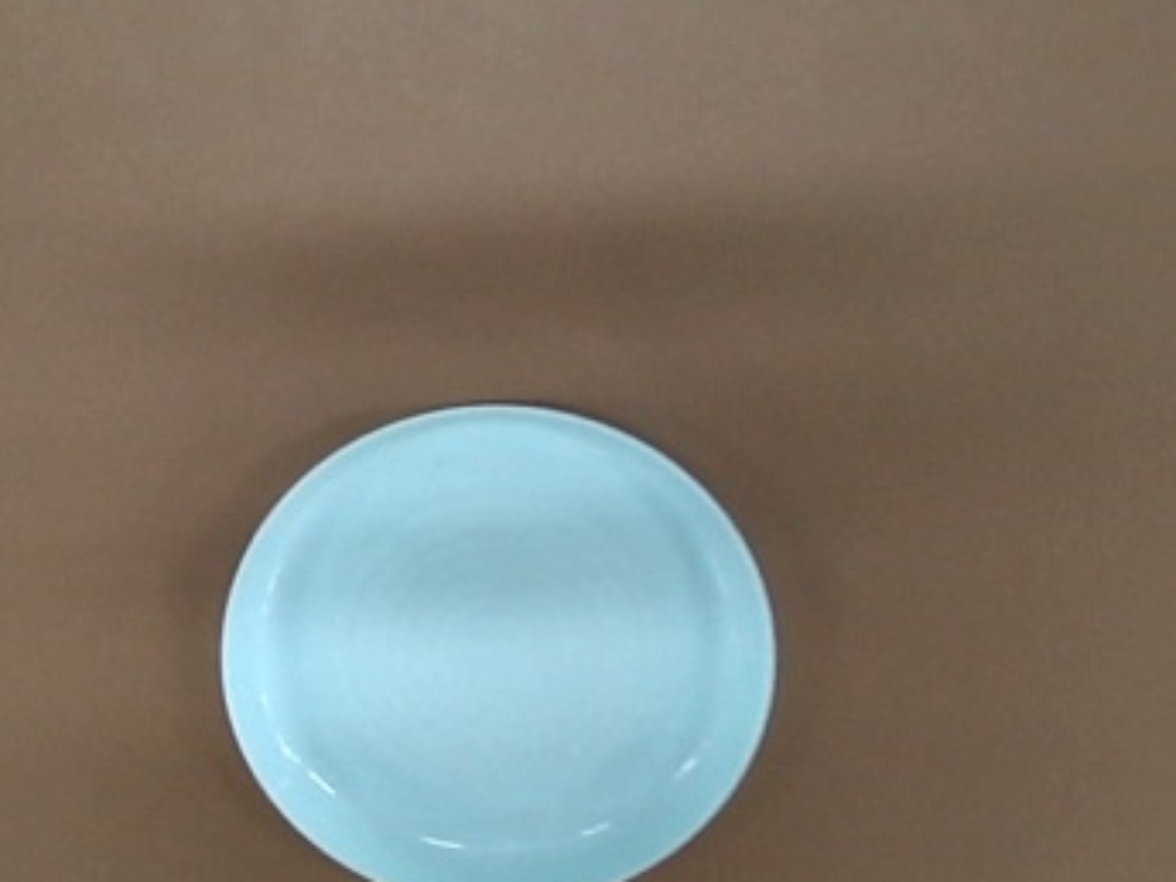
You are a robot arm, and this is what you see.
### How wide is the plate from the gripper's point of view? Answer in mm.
184 mm

